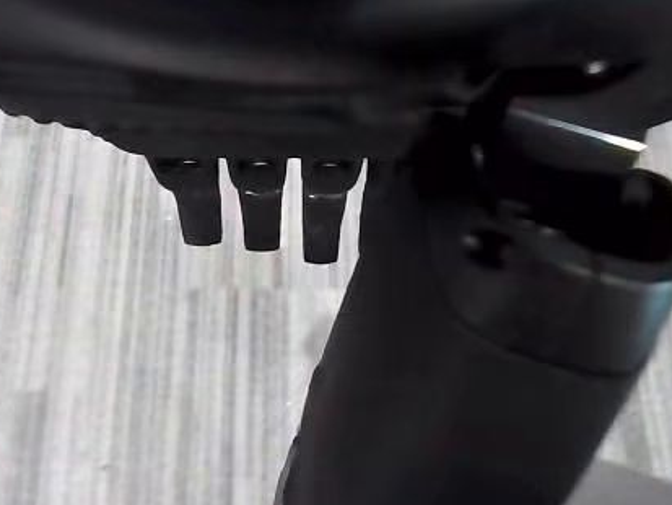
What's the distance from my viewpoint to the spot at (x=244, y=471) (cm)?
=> 60.0
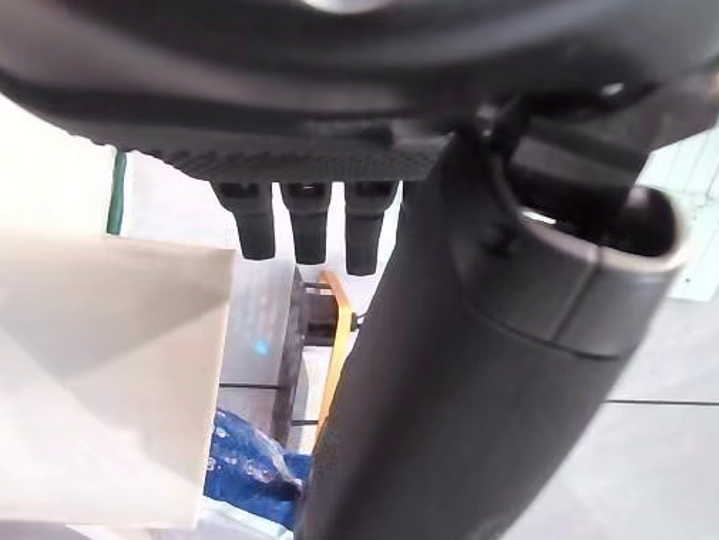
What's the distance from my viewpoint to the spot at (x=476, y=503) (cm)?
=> 6.7
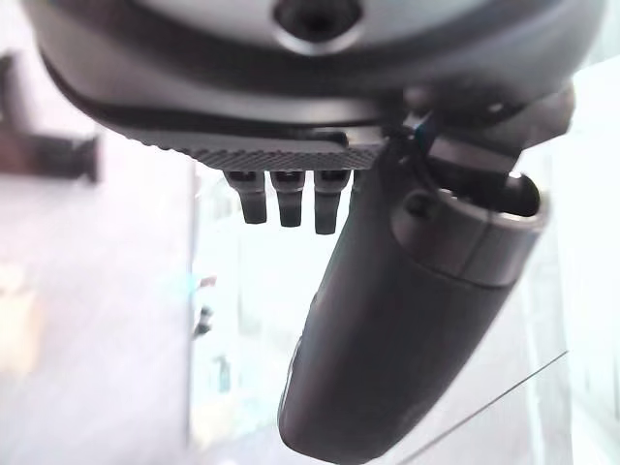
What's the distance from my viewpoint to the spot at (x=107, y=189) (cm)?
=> 41.6
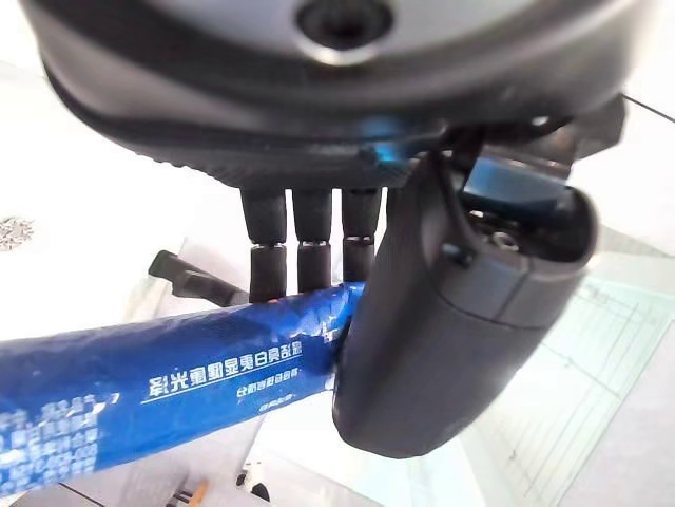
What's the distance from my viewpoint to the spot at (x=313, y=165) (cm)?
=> 6.1
